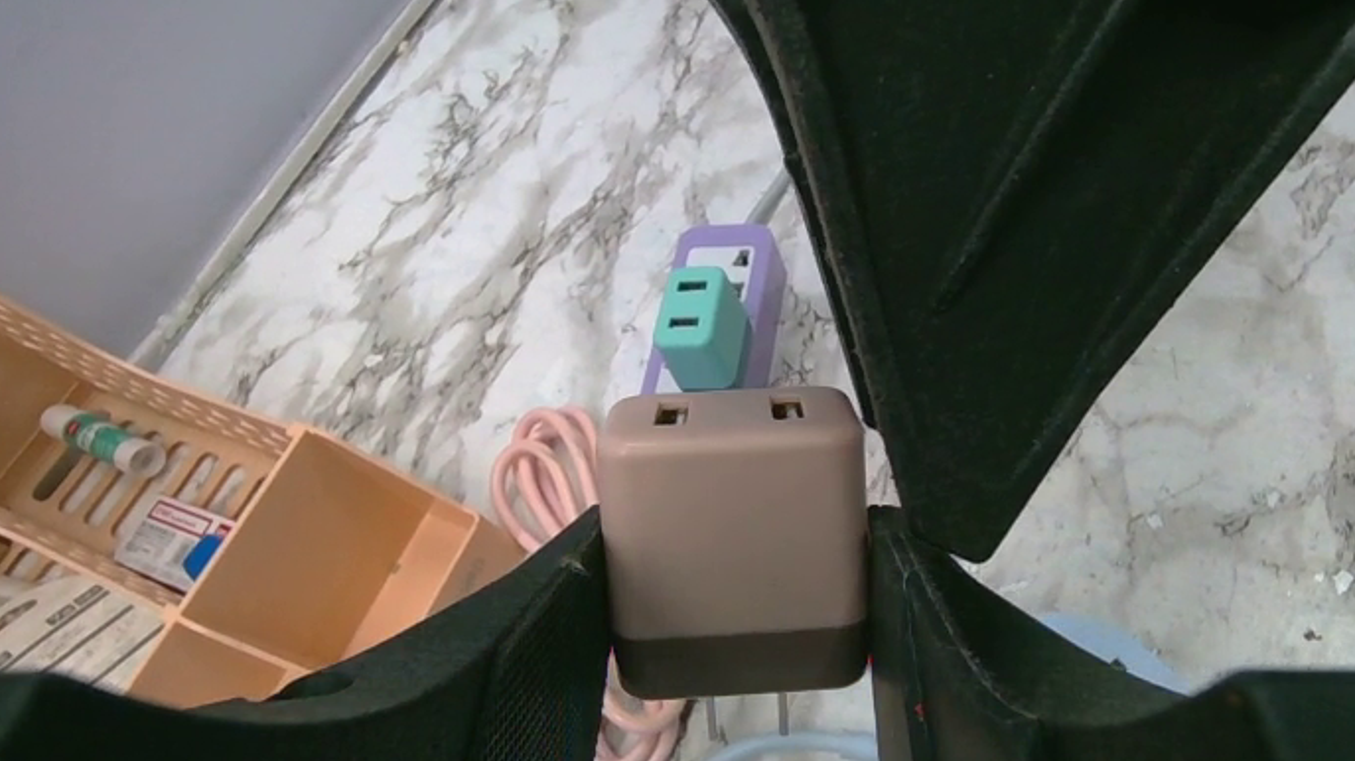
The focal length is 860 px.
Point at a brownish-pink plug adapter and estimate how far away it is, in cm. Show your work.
Pixel: (728, 464)
Endpoints: (726, 390), (743, 692)
Span in pixels = √((743 − 726)² + (692 − 390)²) = 302 px
Physical span ≈ 4.7 cm
Distance from the camera = focal length × physical span ÷ span in pixels = 860 × 4.7 ÷ 302 = 13.4 cm
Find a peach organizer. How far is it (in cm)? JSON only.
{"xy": [352, 553], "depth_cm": 37.7}
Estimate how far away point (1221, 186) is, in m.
0.095
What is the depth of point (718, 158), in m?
0.490
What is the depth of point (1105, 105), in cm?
9.8
